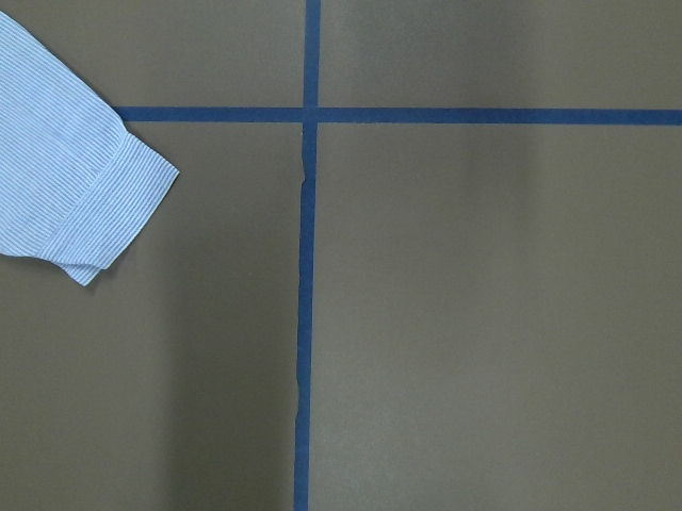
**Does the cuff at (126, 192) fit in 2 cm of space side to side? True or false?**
false

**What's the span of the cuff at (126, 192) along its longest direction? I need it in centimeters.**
10.4

